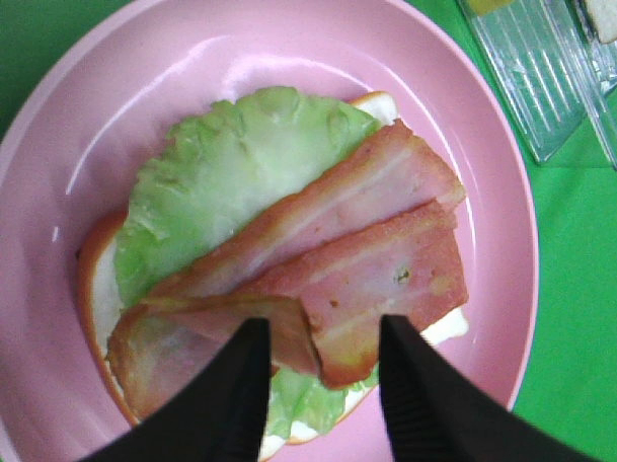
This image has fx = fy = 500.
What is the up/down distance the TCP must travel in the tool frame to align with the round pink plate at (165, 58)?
Up by 6.4 cm.
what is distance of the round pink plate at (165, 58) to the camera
15.8 cm.
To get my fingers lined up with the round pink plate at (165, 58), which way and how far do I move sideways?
Left by 4.8 cm.
